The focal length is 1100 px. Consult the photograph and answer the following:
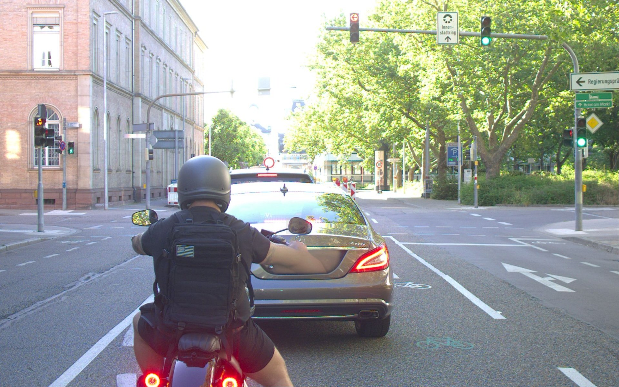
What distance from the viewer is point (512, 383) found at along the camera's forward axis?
26.8 ft

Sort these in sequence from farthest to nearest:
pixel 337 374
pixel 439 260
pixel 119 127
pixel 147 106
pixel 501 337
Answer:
pixel 147 106 → pixel 119 127 → pixel 439 260 → pixel 501 337 → pixel 337 374

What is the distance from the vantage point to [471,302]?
13324 millimetres

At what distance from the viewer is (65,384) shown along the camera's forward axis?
8.16 m

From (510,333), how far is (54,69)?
132 feet

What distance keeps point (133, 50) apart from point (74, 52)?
9177 millimetres

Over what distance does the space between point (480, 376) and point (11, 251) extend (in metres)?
16.9

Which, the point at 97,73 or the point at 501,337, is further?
the point at 97,73

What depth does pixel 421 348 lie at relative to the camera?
9.77 m

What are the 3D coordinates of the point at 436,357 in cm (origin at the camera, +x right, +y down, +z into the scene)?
(109, 141, 934)

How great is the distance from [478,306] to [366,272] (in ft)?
13.0

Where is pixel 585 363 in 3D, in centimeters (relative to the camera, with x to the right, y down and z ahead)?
(230, 143, 912)

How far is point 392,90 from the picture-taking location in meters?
69.8

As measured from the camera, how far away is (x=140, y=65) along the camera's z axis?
197 feet

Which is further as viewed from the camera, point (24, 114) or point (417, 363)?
point (24, 114)

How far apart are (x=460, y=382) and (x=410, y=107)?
64.2 m

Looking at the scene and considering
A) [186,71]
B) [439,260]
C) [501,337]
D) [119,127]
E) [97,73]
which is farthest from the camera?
[186,71]

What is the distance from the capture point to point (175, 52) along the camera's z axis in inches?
2845

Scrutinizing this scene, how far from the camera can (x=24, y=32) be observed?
48.3 metres

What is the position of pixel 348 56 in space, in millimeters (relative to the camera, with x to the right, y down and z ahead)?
(2741, -8836, 73912)

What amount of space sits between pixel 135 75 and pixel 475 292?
149ft

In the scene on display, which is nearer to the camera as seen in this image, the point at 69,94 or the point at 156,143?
the point at 69,94

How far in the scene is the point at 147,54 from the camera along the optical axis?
199 ft
